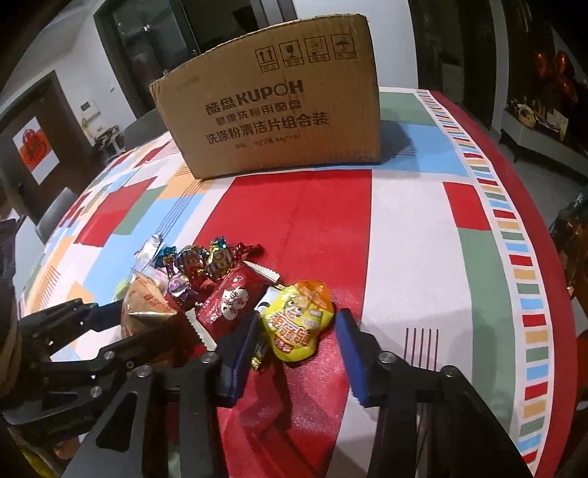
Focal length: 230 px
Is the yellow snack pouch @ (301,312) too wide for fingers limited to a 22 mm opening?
yep
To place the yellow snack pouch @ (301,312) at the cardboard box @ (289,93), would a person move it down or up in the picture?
up
